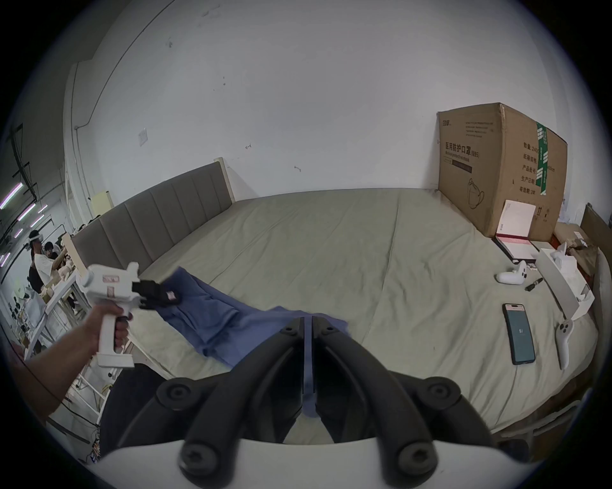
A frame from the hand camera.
In this image, the depth of the surface at (228, 234) is roughly 0.803 m.
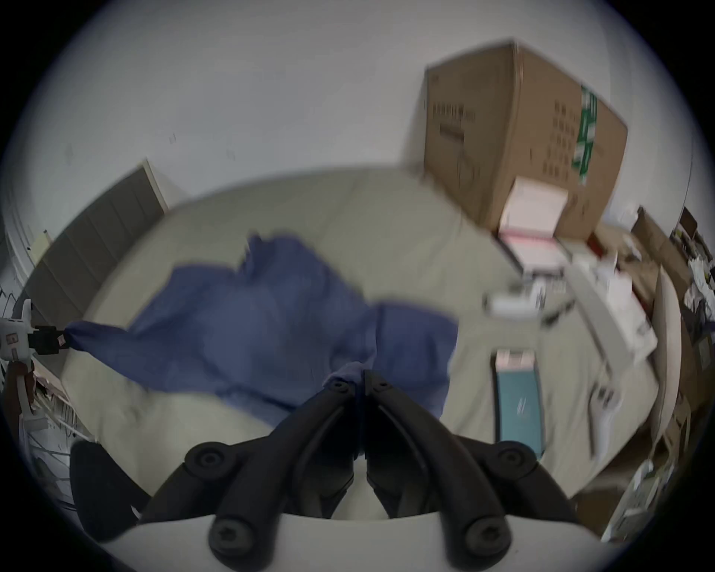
In this image, the depth of the shirt at (270, 330) is roughly 0.295 m.
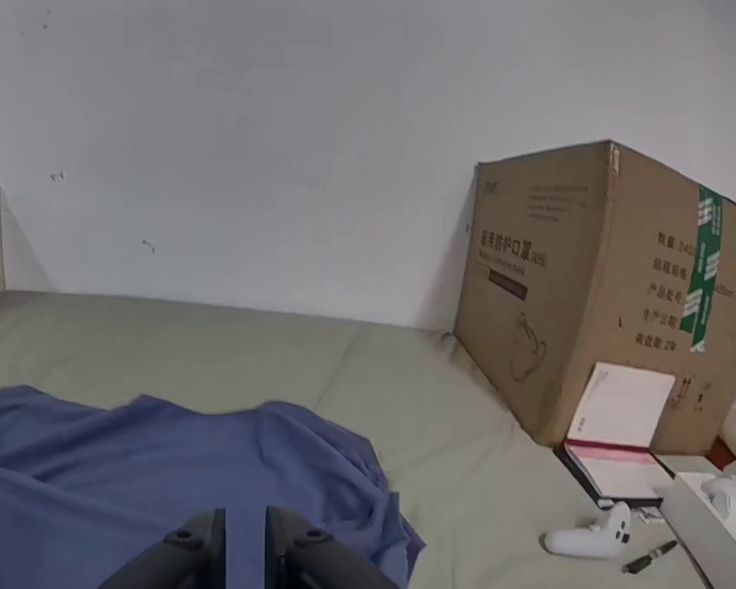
In this image, the depth of the shirt at (145, 490) is roughly 0.357 m.
